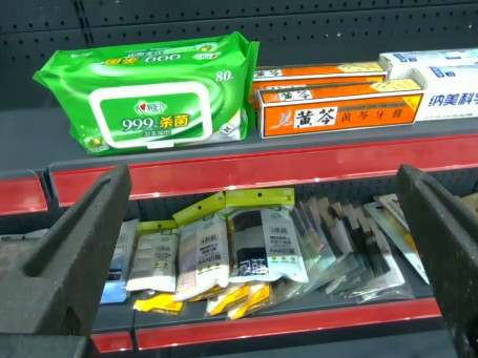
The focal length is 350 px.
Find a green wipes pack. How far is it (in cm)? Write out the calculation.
Position in the image: (152, 95)
Opposite edges: (144, 44), (155, 148)
Size in pixels = sqrt((155 - 144)^2 + (148 - 44)^2) = 105 px
True size ≈ 11.5 cm
Distance = focal length * true size / size in pixels = 350 * 11.5 / 105 = 38.3 cm
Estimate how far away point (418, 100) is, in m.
0.43
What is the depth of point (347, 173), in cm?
45.1
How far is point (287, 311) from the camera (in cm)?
83.6
